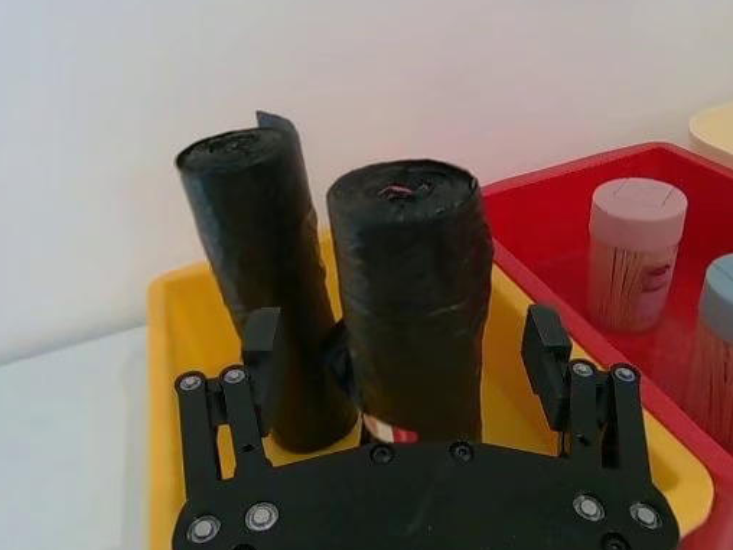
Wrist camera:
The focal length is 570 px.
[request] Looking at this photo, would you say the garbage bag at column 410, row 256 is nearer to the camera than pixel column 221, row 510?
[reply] no
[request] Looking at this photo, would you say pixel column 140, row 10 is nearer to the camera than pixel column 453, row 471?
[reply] no
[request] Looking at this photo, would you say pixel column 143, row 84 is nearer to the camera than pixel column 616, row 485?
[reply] no
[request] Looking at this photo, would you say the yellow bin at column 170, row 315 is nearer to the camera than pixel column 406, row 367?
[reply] no
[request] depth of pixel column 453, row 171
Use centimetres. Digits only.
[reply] 18.3
